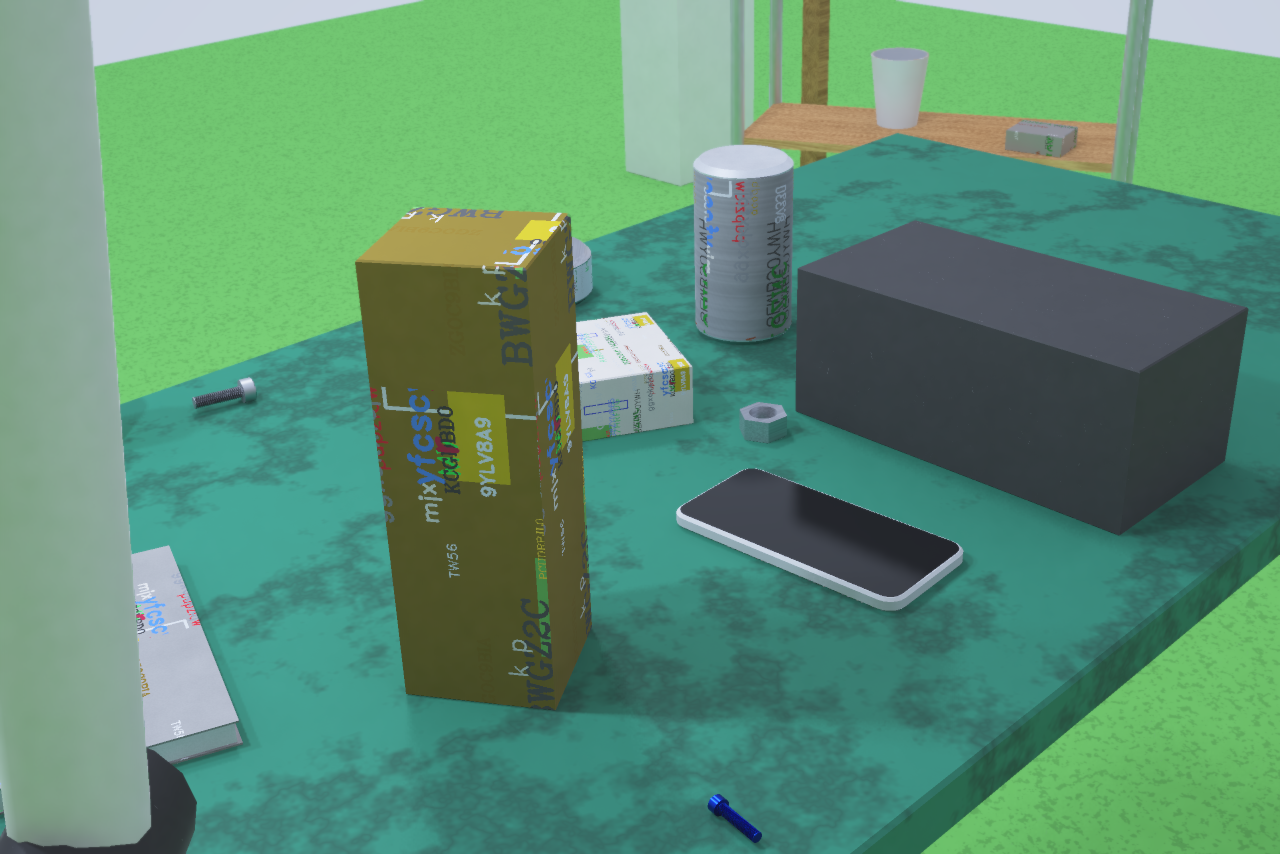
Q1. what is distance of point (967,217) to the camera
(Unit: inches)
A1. About 50.0 inches.

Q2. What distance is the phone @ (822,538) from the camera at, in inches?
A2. About 31.6 inches.

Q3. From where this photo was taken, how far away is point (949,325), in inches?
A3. About 33.3 inches.

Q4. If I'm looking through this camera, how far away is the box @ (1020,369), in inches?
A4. About 32.3 inches.

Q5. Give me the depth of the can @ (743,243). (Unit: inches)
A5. About 39.9 inches.

